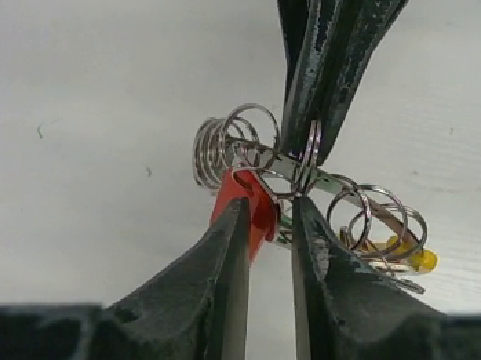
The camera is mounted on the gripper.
how far sideways is the red key from the tool tip
Use a full sentence.
With respect to the gripper tips, the lateral displacement of the red key is 0.3 inches left.
how much further forward from the jaw tips to the red key
Use a full sentence.
Along where the gripper points, the separation between its tips and the red key is 0.3 inches.
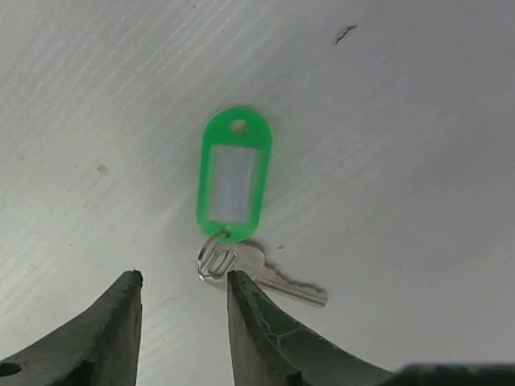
how far sideways is the green-tagged key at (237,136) from the tool tip
Use a full sentence.
With respect to the gripper tips, the lateral displacement of the green-tagged key is 0.7 inches right.
how much further forward from the jaw tips to the green-tagged key
Use a full sentence.
Along where the gripper points, the separation between its tips and the green-tagged key is 1.4 inches.
